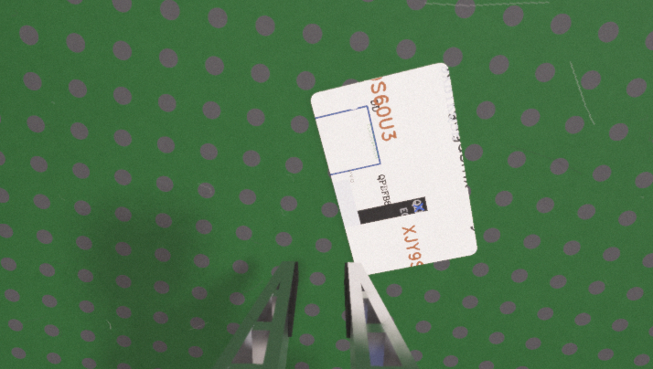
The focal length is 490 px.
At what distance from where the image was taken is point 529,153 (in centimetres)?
19.6

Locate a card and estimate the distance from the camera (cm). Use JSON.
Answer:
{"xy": [398, 168], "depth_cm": 20.0}

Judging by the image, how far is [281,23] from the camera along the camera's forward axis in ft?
0.590

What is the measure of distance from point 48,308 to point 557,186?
24.0 centimetres

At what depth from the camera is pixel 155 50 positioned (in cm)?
18.6

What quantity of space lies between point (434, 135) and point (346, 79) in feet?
0.137

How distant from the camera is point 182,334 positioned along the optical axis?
0.787 ft

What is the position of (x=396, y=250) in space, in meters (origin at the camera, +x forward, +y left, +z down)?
(0.215, -0.031, 0.029)

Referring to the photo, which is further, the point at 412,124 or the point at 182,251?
the point at 182,251

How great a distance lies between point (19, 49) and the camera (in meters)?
0.188

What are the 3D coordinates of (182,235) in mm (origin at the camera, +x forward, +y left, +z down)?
(218, 64, 23)

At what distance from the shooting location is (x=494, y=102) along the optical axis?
0.188 meters

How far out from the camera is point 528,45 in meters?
0.179

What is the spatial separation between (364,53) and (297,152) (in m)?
0.048

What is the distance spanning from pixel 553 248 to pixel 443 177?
0.201ft

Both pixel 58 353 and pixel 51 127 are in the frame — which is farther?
pixel 58 353

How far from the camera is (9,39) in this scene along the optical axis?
187 mm

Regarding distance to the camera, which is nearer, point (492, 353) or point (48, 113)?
point (48, 113)
